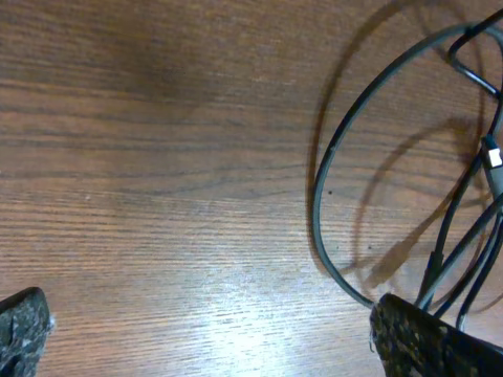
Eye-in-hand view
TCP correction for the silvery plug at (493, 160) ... Right by 6.2 inches, up by 0.1 inches.
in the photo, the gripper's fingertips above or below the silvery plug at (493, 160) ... Below.
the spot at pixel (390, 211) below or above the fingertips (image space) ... Above.
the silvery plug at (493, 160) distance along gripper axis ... 4.3 inches.
